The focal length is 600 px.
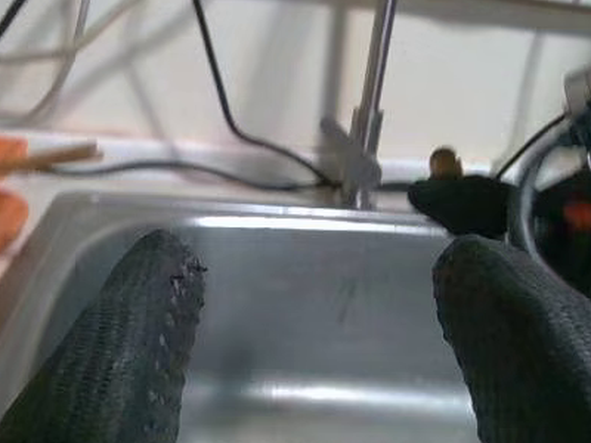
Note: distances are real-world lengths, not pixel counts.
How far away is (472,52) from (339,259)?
250 millimetres

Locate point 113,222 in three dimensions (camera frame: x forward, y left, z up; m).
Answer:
(0.445, 0.138, -0.001)

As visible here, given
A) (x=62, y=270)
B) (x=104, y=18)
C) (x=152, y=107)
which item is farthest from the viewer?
(x=152, y=107)

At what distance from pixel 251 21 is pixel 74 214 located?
247 mm

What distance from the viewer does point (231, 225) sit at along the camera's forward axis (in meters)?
0.477

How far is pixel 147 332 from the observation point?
72 millimetres

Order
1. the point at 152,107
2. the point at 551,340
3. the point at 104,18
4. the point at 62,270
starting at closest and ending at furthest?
the point at 551,340 < the point at 62,270 < the point at 104,18 < the point at 152,107

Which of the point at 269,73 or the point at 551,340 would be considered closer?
the point at 551,340

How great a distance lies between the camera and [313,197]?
0.581 meters

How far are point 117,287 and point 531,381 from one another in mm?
54

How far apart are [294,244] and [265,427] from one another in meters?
0.157

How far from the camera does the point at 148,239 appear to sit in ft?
0.313

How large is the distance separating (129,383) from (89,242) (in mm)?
363

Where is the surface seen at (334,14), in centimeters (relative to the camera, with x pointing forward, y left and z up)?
(56.5, -3.7, 19.6)

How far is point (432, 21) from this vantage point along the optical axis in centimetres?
56.4

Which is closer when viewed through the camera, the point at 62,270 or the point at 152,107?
the point at 62,270

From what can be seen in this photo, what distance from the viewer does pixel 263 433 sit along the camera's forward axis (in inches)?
19.34

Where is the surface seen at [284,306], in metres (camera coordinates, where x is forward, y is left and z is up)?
(0.492, 0.009, -0.071)

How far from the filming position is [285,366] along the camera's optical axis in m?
0.509

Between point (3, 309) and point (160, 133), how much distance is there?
11.87 inches

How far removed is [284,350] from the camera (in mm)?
504

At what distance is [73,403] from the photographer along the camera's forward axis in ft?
0.197

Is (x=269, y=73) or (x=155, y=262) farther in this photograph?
(x=269, y=73)
